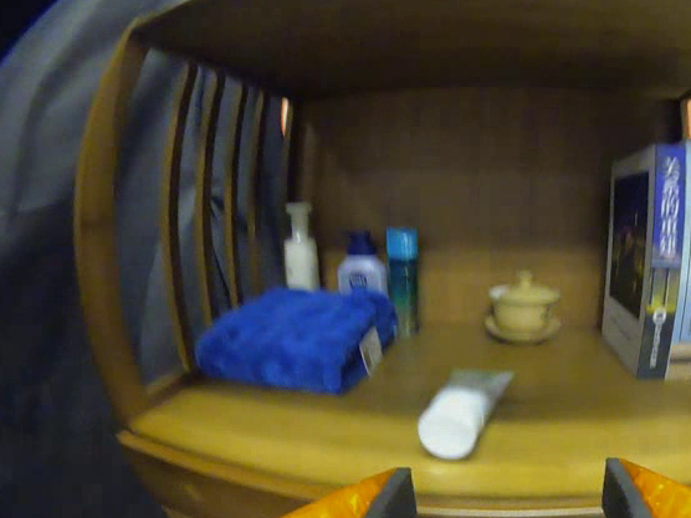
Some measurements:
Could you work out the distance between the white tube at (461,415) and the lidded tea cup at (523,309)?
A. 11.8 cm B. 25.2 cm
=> B
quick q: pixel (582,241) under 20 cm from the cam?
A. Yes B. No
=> B
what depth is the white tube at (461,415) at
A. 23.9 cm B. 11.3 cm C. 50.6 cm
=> A
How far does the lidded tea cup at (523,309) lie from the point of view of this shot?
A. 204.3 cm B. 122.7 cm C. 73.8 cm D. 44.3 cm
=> D
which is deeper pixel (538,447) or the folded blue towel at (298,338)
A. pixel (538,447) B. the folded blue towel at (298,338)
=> B
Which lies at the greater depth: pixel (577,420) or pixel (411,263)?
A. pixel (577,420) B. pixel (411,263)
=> B
